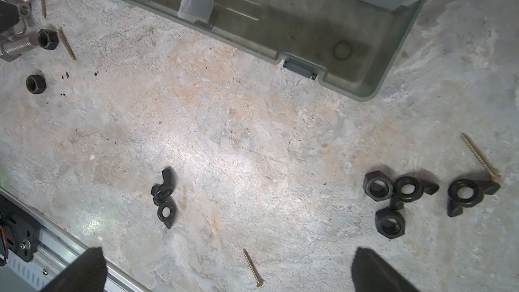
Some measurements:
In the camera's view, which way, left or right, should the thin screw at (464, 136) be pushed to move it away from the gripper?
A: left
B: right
B
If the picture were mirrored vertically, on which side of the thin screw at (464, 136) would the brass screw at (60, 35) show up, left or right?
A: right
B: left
B
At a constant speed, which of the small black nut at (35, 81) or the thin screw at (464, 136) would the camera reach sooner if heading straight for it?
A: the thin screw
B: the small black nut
A
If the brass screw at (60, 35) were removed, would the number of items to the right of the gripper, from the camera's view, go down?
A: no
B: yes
A
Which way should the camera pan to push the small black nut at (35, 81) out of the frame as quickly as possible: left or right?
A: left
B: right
B
